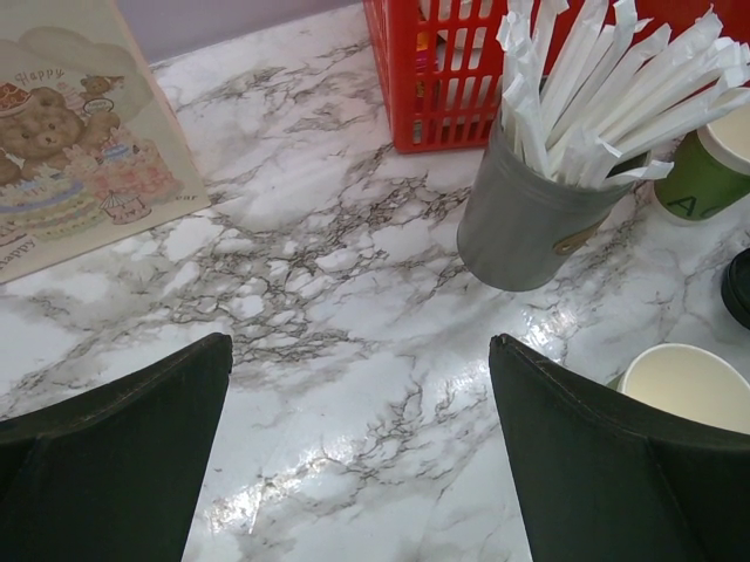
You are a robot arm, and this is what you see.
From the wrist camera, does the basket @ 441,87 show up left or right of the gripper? Right, judging by the image.
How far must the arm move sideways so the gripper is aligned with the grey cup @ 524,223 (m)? Looks like 0.114 metres right.
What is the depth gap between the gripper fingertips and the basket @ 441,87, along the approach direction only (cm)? Roughly 31.0 centimetres.
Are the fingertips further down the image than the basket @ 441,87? Yes.
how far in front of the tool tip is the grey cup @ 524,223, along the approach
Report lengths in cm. Roughly 17.2 centimetres ahead of the tips.
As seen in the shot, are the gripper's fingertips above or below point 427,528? In the shot, the gripper's fingertips are above point 427,528.
